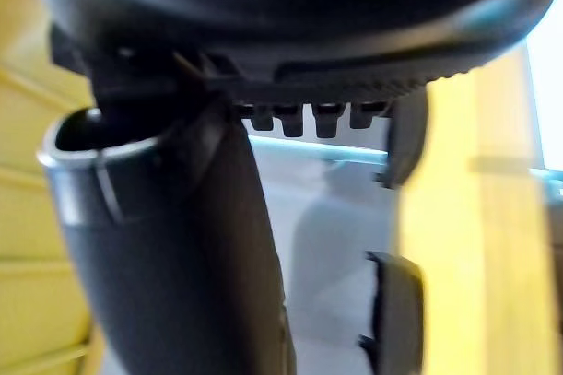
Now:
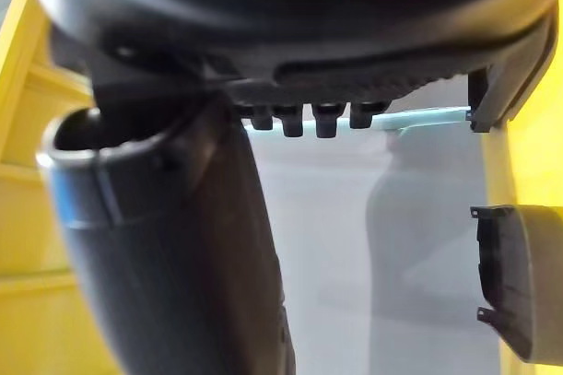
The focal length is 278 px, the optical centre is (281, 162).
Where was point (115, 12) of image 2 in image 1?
moved
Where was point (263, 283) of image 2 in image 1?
on the gripper
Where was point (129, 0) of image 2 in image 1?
moved
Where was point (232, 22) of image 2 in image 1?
moved
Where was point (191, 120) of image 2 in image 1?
on the gripper
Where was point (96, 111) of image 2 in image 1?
on the gripper
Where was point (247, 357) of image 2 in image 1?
on the gripper
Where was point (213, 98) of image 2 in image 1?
on the gripper
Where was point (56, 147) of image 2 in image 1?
on the gripper
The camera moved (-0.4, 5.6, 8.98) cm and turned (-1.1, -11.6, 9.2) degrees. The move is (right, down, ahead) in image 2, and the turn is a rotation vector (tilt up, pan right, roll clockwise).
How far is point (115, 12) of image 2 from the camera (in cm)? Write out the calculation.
Same point in image 1: it moved, so can't triangulate
Depth by eye: about 8.0 cm
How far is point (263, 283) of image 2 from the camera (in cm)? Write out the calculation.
Same point in image 1: it moves with the camera, so can't triangulate
Depth by eye: about 6.2 cm
